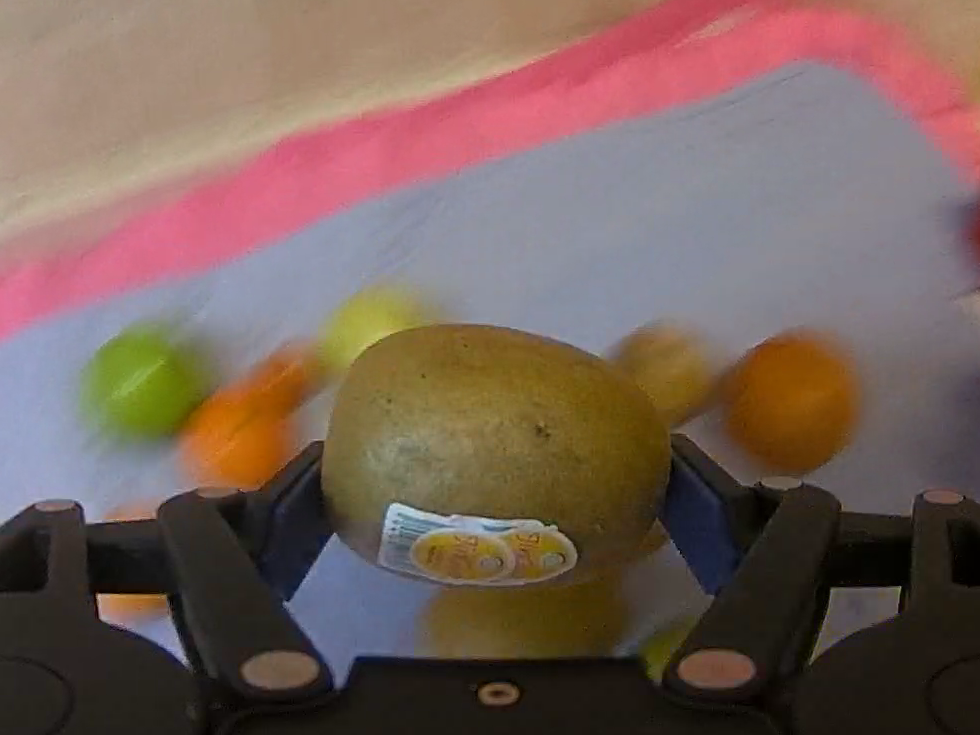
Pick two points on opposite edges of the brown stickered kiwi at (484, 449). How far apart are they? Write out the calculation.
Actual span ≈ 6.1 cm
Edge pixels: (328, 434), (668, 467)
Span in pixels = sqrt((668 - 328)^2 + (467 - 434)^2) = 342 px
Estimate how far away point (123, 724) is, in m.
0.048
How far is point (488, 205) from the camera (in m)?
0.407
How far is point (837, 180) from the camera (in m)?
0.447
